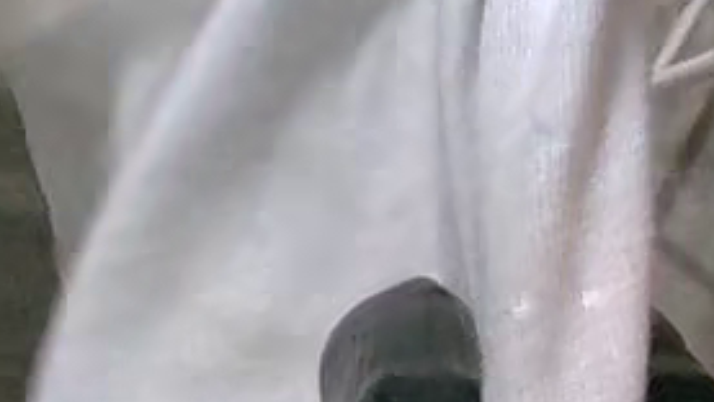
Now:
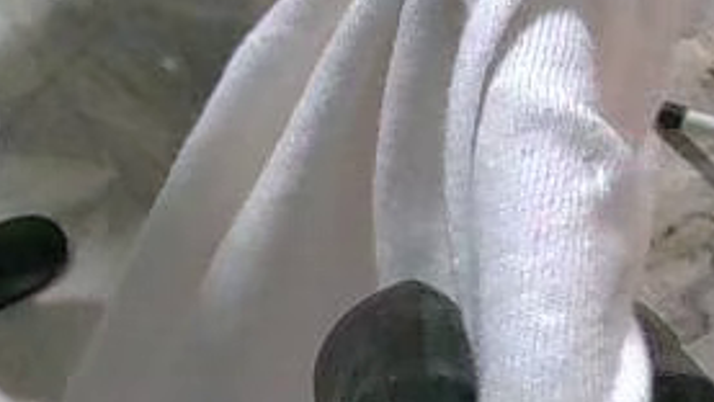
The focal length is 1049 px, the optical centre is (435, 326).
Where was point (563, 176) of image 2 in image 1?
moved
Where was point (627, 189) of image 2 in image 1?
moved
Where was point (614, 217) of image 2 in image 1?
moved
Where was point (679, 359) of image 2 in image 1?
on the gripper
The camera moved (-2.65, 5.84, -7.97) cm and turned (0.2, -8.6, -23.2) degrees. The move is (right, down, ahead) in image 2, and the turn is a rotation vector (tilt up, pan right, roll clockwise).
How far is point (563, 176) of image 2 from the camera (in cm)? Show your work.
Same point in image 1: it moved, so can't triangulate
Depth by eye ≈ 7.4 cm
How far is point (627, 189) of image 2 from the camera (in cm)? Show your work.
Same point in image 1: it moved, so can't triangulate
Depth by eye ≈ 7.8 cm
